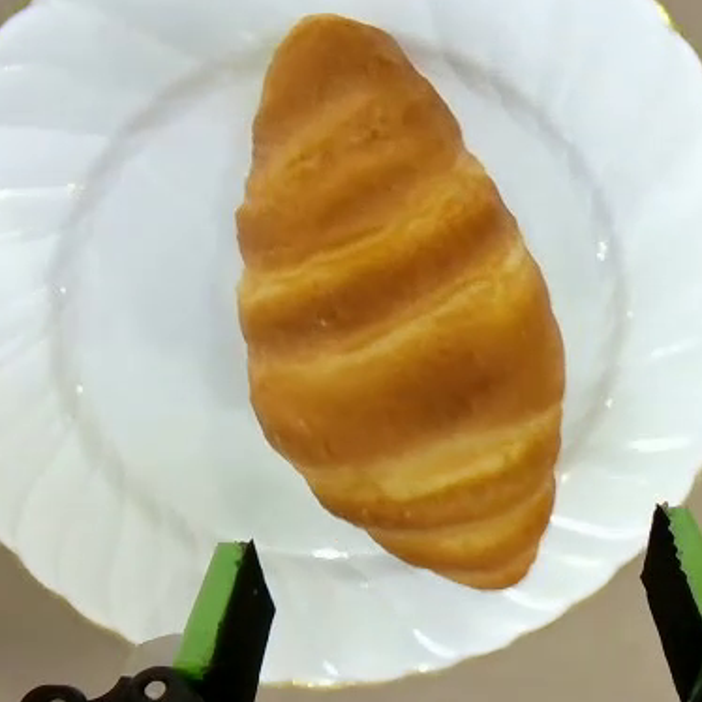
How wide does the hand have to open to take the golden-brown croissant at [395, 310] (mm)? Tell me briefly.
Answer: The breadth of the golden-brown croissant at [395, 310] is about 65 millimeters.
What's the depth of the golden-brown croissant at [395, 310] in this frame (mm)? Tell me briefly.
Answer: The golden-brown croissant at [395, 310] has a depth from the camera of 126 millimeters.
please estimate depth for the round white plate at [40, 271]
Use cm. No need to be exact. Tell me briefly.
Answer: The distance from the camera to the round white plate at [40, 271] is 14 centimeters.
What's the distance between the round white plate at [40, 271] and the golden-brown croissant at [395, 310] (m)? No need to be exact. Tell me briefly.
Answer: The round white plate at [40, 271] and the golden-brown croissant at [395, 310] are 0.09 meters apart.
